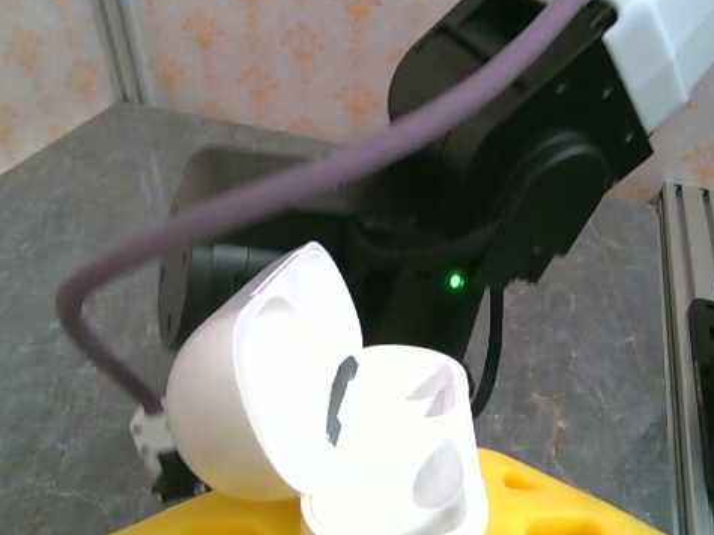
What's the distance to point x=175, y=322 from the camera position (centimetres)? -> About 20cm from the camera.
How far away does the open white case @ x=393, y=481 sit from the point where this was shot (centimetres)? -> The open white case @ x=393, y=481 sits about 7cm away.
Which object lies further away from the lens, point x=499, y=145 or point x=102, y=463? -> Point x=102, y=463, by depth.
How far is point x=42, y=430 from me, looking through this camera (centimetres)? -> 41cm.
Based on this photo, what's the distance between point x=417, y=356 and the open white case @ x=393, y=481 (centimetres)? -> That's roughly 4cm.
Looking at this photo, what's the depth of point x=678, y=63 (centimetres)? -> Point x=678, y=63 sits about 18cm away.
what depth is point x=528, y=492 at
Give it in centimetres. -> Somewhere near 7cm.
